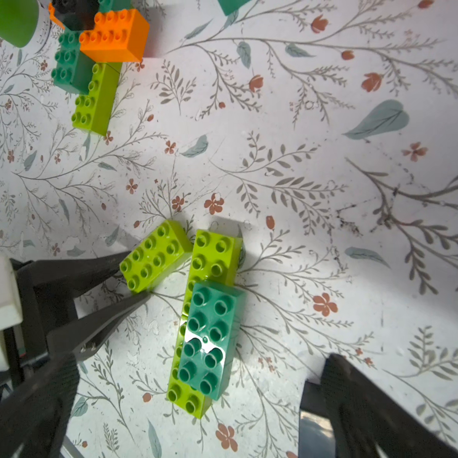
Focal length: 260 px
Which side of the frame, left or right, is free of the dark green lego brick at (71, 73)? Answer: Right
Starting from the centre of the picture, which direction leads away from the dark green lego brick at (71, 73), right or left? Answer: Right
